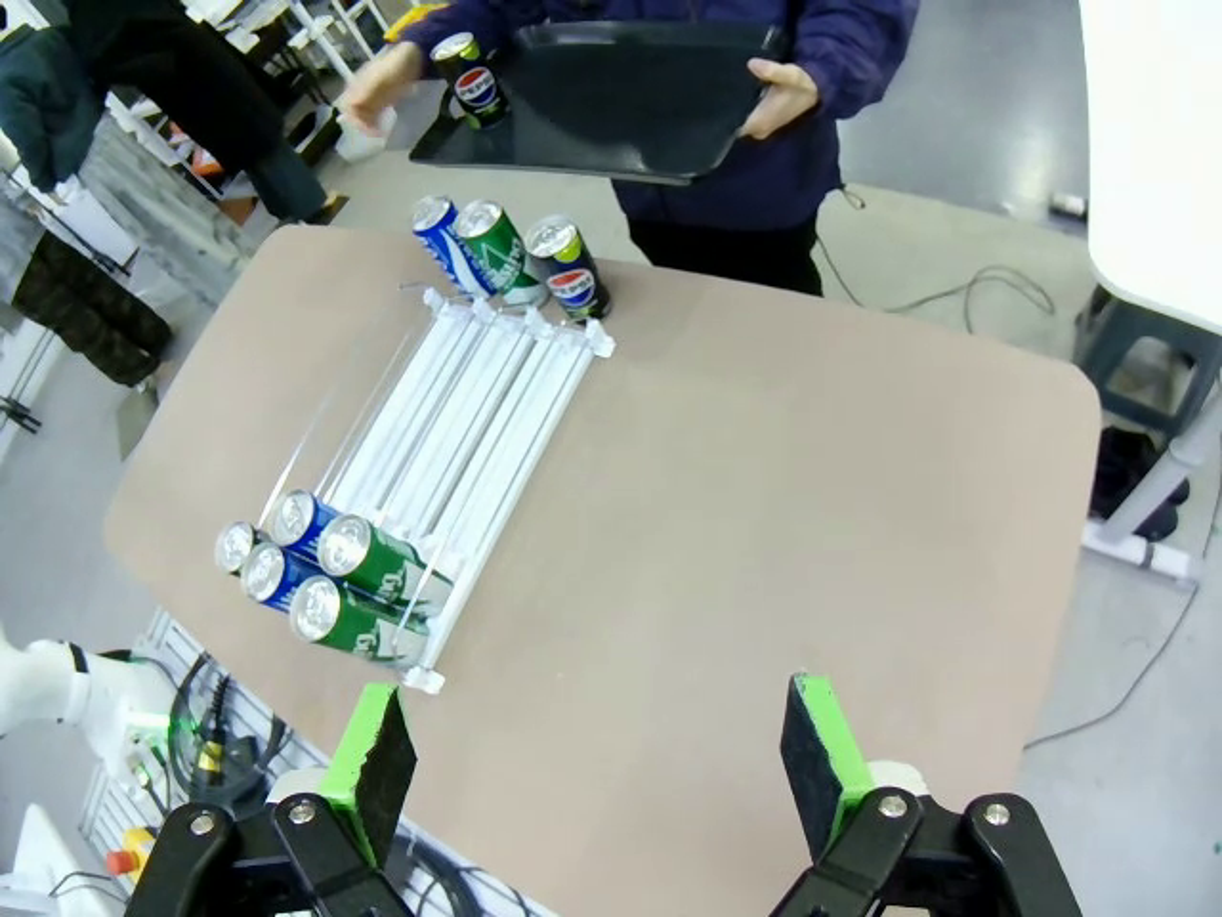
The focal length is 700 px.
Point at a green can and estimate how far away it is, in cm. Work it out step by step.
Position in the image: (379, 564)
Opposite edges: (370, 594), (399, 540)
Size in the image = sqrt((399 - 370)^2 + (594 - 540)^2) = 61 px
Actual size ≈ 5.0 cm
Depth = focal length * actual size / size in the image = 700 * 5.0 / 61 = 57.4 cm
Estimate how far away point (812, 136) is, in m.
0.750
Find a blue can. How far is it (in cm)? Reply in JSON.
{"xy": [434, 214], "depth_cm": 66.8}
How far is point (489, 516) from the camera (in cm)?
64.3
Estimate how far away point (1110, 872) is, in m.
0.966
